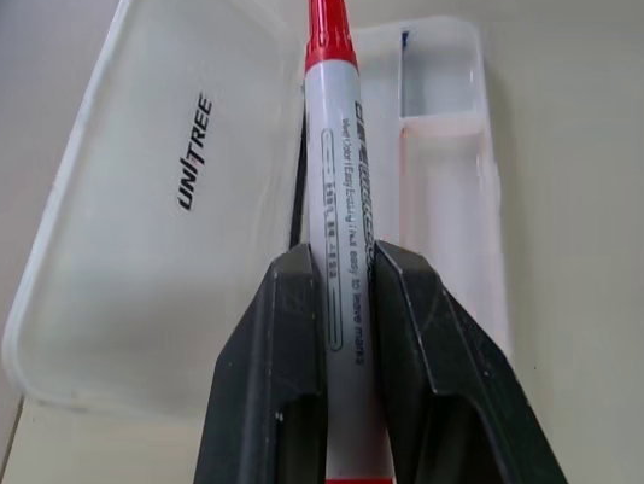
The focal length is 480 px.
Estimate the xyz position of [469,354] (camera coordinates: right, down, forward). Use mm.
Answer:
(20, 15, 66)

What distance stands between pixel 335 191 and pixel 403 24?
0.20 m

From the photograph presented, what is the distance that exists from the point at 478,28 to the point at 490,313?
15.3 cm

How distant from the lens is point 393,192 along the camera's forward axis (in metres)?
0.21

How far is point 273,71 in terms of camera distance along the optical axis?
9.27 inches

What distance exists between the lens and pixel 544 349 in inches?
6.99

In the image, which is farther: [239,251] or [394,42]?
[394,42]

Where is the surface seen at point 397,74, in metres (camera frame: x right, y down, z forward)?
(0.038, -0.084, 0.239)

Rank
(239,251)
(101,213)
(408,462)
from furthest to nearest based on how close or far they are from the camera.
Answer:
(239,251), (101,213), (408,462)

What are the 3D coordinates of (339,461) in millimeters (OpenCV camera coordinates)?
(3, 36, 79)

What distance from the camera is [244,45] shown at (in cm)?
22.6

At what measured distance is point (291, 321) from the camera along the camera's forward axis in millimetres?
71

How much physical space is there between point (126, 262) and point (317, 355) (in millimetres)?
110

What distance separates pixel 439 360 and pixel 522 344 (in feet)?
0.43

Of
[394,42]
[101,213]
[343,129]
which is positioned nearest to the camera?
[343,129]

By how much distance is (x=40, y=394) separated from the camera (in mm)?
126

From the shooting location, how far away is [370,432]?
8.0 cm

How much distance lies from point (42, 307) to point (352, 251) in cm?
9.7

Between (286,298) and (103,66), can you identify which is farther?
(103,66)

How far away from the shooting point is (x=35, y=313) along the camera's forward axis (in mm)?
131

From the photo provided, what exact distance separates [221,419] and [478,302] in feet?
0.47

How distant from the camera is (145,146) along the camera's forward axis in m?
0.17

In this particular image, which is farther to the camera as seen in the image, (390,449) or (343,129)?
(343,129)
